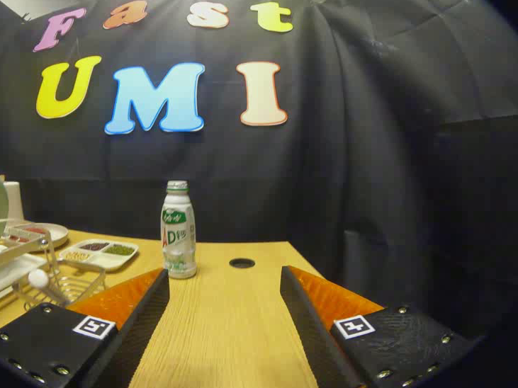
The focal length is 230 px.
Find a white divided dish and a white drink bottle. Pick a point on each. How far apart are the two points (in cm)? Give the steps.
White divided dish: at (100, 254), depth ≈ 40.7 cm
White drink bottle: at (178, 231), depth ≈ 36.3 cm
Gap across the image ≈ 20.4 cm
Depth gap = 40.7 − 36.3 = 4.4 cm
Total distance = √(gap across the image² + depth gap²) = √(20.4² + 4.4²) = 20.9 cm
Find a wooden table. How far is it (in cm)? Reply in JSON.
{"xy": [224, 334], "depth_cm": 21.0}
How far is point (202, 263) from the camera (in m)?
0.457
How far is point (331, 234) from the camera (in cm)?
70.7
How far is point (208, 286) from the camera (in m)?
0.345
